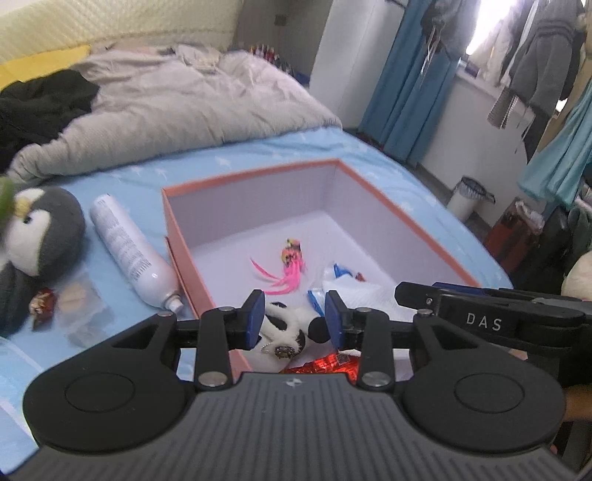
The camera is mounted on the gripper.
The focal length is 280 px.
the point at (216,361) depth estimate	6.7 cm
closer: the point at (495,66) or the point at (490,151)	the point at (495,66)
nearer of the point at (346,235) and the point at (146,314)	the point at (146,314)
the point at (292,136) distance from viewpoint	75.2 cm
